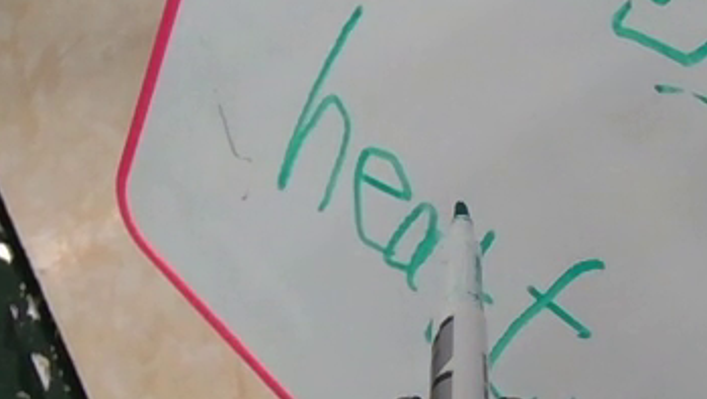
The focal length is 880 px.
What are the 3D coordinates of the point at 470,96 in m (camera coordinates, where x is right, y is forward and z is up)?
(0.036, 0.262, 0.030)

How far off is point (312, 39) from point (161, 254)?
138 millimetres

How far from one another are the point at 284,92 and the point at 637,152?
131 mm

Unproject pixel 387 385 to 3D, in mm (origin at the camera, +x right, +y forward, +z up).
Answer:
(13, 325, -70)

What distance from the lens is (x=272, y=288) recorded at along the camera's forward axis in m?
0.35

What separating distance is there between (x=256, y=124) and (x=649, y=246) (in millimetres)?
153

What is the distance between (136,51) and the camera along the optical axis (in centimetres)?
46.0

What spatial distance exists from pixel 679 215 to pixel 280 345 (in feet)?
0.60

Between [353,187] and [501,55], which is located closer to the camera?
[501,55]

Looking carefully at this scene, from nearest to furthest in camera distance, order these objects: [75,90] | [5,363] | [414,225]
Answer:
[414,225], [5,363], [75,90]

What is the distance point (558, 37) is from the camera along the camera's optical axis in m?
0.24

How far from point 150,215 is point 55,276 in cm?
7.9

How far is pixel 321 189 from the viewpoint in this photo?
0.32 meters

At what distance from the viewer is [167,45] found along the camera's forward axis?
0.35 metres

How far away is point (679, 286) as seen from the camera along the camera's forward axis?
23.3 centimetres

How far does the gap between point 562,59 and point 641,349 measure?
0.285 feet

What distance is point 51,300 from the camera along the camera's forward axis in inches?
17.06

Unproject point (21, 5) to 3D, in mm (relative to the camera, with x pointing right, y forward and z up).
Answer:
(-162, 481, 95)

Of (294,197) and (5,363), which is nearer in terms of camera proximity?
(294,197)

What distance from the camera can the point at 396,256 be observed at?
30.3 centimetres

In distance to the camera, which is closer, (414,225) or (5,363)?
(414,225)

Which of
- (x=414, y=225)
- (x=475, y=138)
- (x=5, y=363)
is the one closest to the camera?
(x=475, y=138)

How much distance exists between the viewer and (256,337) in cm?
36.8
